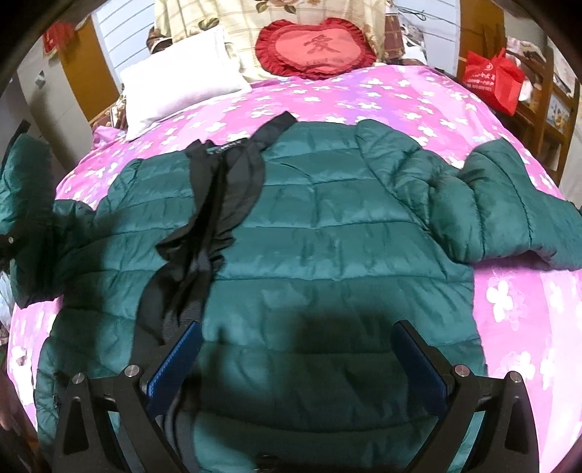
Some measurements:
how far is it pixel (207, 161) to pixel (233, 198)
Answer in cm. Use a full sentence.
The distance from pixel (207, 161) to pixel (233, 198) is 8.2cm.

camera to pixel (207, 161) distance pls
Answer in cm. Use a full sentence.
The scene depth at pixel (207, 161) is 23.5cm.

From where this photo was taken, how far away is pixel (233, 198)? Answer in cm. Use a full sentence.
The depth of pixel (233, 198) is 20.1cm.

